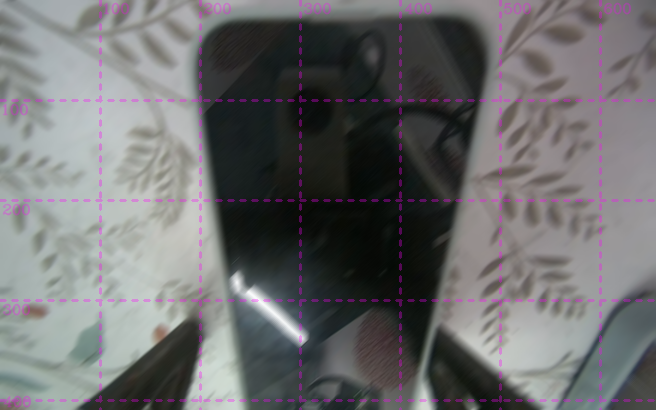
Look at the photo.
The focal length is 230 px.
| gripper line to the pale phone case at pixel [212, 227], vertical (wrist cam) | up: 4.4 centimeters |
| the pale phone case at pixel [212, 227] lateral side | left |
